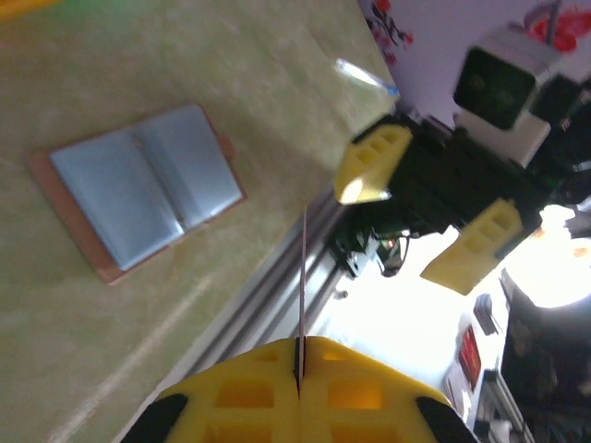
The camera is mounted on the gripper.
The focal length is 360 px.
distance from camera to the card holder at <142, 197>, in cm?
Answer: It's roughly 28.7 centimetres from the lens.
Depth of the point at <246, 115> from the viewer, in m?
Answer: I'd say 0.395 metres.
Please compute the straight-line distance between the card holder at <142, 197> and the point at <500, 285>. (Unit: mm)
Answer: Best guess: 905 millimetres.
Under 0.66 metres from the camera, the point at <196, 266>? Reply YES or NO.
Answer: YES.
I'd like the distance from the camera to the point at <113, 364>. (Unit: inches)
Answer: 10.3 inches from the camera.
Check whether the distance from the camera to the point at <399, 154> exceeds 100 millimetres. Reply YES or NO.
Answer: YES.
